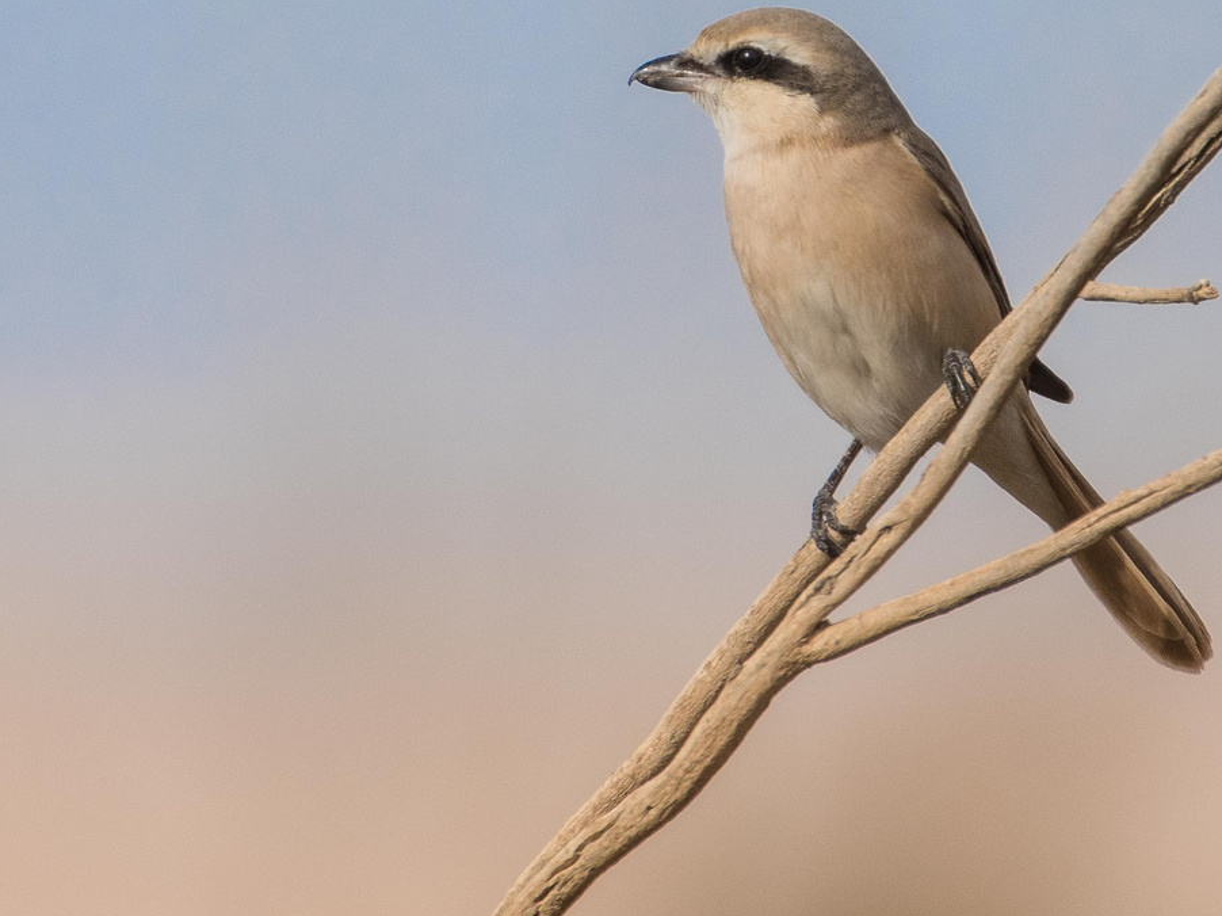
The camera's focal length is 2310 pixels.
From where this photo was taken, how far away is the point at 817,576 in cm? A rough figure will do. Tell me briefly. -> Around 27 centimetres.
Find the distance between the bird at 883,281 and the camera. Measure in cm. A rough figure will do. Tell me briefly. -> Its depth is about 45 centimetres.
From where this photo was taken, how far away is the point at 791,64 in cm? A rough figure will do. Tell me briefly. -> About 47 centimetres from the camera.
